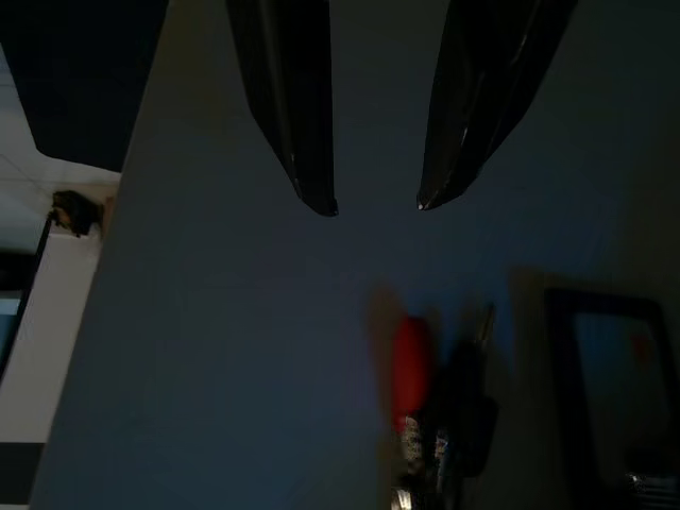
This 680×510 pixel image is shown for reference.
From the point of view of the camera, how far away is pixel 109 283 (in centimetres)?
17.9

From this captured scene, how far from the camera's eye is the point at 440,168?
90 millimetres

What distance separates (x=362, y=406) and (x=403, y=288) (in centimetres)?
5.4

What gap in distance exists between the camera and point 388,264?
194 mm

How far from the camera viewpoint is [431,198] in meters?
0.096

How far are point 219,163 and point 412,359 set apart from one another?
130 millimetres

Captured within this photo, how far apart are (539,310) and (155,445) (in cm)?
17.0

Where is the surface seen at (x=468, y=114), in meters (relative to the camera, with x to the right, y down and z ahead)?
(0.022, -0.026, 0.073)

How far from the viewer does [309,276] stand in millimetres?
188

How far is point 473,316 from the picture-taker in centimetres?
18.9

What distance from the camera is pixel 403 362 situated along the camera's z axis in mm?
174

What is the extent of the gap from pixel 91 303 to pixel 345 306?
10.6 centimetres

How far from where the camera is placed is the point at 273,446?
0.162m

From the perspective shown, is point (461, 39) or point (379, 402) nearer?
point (461, 39)

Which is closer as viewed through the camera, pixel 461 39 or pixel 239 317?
pixel 461 39

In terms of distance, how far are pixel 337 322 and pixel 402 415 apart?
0.046m

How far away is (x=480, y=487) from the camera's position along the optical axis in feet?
0.526

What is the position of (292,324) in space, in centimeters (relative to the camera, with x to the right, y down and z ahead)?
(-2.0, 2.6, 17.9)

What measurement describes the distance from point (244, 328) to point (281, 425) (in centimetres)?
4.1

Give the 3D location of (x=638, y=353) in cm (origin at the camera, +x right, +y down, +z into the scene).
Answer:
(13.2, 4.0, 18.6)

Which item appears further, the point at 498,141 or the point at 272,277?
the point at 272,277
